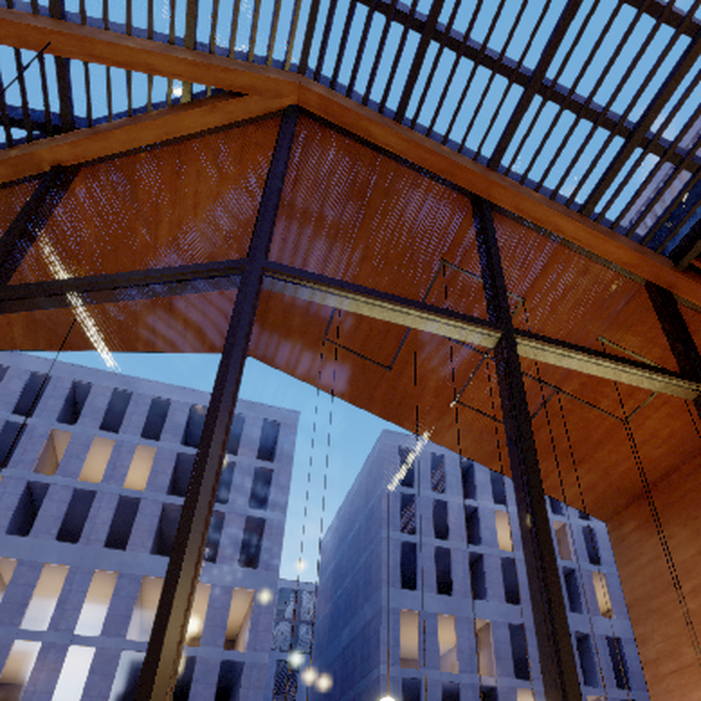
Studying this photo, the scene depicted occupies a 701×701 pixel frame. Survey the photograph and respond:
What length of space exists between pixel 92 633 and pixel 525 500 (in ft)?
110

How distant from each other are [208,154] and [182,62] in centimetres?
109

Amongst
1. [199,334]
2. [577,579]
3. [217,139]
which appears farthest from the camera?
[577,579]

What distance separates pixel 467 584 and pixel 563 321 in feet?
85.4

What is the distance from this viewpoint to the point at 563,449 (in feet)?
26.4

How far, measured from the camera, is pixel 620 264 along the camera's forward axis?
19.2 ft

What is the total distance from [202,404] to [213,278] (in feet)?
96.3

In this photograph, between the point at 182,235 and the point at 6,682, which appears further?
the point at 6,682

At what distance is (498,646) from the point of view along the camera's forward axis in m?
27.2

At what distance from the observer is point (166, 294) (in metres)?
4.48

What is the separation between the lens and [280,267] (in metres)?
4.31

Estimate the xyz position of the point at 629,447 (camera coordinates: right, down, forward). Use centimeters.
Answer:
(387, 136, 762)

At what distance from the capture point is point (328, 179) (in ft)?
22.2

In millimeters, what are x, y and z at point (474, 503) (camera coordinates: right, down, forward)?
(7455, 9181, 33008)

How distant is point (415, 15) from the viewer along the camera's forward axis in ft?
18.3

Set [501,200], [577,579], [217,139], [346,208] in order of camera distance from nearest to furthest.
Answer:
[501,200], [217,139], [346,208], [577,579]

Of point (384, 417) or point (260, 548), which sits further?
point (260, 548)

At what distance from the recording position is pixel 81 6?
17.4ft

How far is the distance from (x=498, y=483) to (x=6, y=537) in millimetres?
27346

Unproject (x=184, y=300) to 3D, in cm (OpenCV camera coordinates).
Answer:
(-217, -62, 798)

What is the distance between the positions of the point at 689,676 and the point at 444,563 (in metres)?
26.9

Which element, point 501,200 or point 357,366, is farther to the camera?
point 357,366

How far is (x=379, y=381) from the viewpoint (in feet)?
27.6
